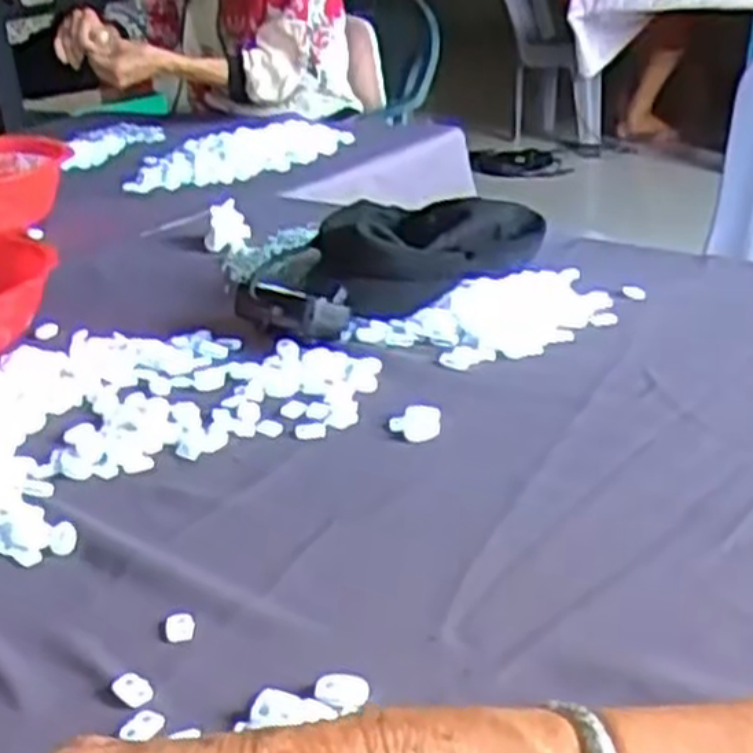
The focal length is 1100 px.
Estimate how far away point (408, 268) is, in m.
0.88
